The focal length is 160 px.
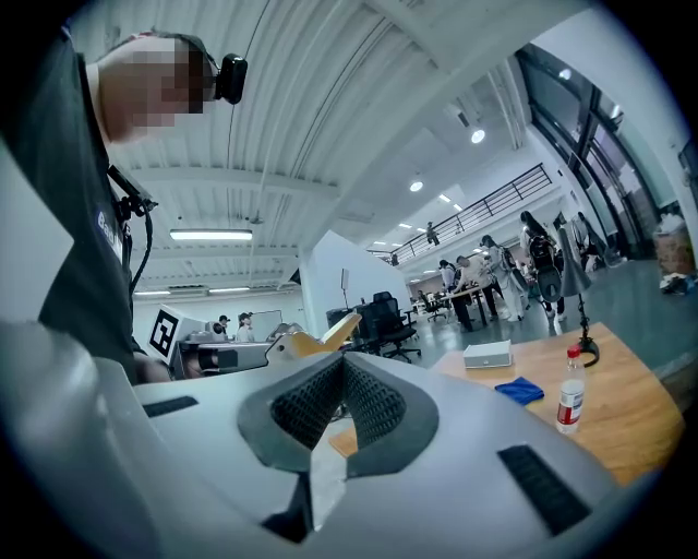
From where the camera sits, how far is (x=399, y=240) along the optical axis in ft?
18.277

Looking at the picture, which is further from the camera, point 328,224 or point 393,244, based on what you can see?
point 393,244

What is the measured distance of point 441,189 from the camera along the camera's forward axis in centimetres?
485.1

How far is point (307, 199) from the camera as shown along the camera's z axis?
2340mm

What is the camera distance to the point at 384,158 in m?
1.564

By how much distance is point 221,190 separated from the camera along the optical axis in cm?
169.1

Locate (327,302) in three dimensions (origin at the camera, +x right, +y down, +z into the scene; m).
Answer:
(-0.446, 0.612, 3.616)

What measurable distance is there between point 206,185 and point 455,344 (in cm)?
397.2

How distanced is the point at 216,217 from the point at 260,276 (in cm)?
257.7

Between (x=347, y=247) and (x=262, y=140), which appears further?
(x=347, y=247)

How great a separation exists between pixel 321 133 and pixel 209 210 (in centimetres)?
189.2

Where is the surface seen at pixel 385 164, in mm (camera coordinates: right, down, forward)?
(428, -1260, 1643)

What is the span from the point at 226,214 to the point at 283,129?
1601 mm

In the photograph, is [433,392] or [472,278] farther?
[472,278]

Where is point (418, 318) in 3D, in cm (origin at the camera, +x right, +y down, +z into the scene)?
(218.6, 133.0, 480.8)

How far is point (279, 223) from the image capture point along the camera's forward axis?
2749 mm

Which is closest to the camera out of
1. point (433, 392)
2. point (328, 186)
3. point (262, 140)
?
point (433, 392)

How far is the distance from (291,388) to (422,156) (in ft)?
17.895

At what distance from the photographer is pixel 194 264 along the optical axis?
10.435 feet

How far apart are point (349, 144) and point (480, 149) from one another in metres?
4.932

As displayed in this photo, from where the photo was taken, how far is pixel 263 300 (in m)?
4.564

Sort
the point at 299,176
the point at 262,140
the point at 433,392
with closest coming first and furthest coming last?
the point at 433,392 → the point at 262,140 → the point at 299,176

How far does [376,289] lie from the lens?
4.449 metres
